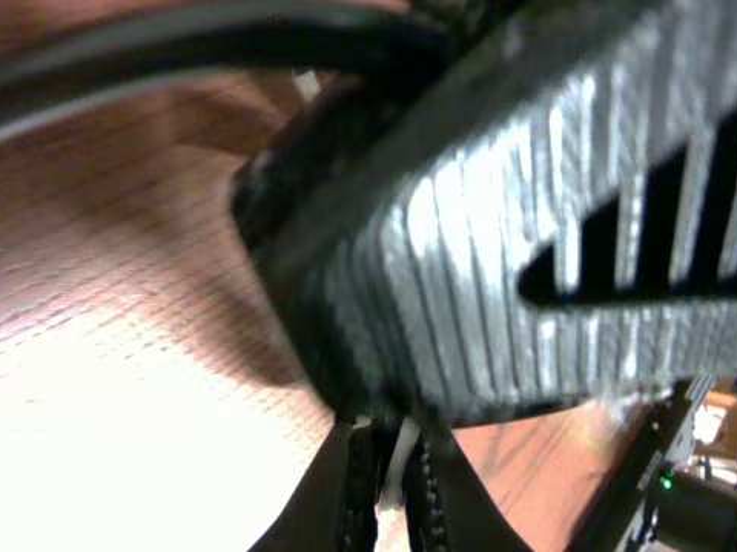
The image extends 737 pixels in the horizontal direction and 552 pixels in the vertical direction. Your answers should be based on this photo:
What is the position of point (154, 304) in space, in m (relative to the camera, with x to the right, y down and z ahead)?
(-0.058, 0.008, 0.138)

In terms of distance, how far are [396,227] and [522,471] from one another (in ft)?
1.031

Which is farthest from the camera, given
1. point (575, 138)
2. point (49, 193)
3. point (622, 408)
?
point (622, 408)

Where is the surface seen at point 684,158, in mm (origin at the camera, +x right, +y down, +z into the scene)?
(21, -8, 31)

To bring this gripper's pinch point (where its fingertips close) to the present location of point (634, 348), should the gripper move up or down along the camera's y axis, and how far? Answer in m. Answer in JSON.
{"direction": "up", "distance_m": 0.028}

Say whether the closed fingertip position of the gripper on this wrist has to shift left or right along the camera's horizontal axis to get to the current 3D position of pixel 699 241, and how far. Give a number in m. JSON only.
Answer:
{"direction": "right", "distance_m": 0.020}

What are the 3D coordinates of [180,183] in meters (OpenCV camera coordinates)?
(-0.050, -0.025, 0.137)

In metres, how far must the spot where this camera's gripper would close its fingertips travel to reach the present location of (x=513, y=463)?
0.226

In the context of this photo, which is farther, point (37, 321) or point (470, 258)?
point (37, 321)

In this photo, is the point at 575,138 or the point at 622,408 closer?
the point at 575,138

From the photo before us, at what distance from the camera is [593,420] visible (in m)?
0.366

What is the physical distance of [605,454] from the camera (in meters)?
0.398

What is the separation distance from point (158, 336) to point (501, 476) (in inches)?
8.67

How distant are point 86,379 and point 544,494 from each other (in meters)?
0.302

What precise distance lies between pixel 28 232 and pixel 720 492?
484 millimetres

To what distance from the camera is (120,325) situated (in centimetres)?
13.2

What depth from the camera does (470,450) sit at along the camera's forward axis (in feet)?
0.843

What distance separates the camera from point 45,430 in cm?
12.5

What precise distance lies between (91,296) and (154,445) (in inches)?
1.84

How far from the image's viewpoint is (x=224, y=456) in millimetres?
160

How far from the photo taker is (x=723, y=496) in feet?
1.243

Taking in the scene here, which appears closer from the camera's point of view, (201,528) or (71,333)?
(71,333)

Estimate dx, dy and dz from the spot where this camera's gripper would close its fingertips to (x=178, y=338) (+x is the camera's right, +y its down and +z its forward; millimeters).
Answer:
(-57, -16, 49)

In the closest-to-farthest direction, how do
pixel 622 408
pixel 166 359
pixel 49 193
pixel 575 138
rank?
pixel 575 138
pixel 49 193
pixel 166 359
pixel 622 408

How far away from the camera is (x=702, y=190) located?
0.033 meters

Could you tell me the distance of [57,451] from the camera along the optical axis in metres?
0.128

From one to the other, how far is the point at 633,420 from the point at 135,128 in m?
0.453
